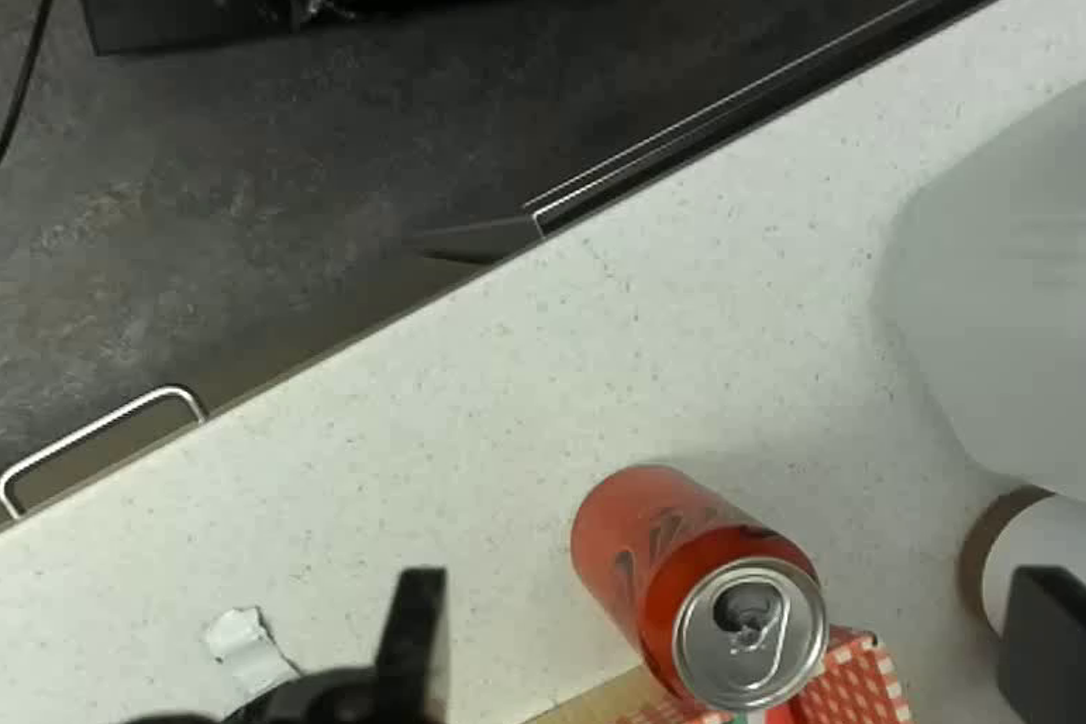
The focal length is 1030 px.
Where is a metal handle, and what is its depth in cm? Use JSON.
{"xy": [159, 393], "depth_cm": 51.6}
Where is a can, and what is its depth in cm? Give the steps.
Pixel: (704, 588)
Opposite edges: (648, 667), (745, 515)
Apparent size = √((745 − 648)² + (667 − 515)²) = 180 px
True size ≈ 6.1 cm
Distance = focal length × true size / apparent size = 1030 × 6.1 / 180 = 34.9 cm
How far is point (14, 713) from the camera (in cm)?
42.3
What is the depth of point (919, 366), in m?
0.446
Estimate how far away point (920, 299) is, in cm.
42.7
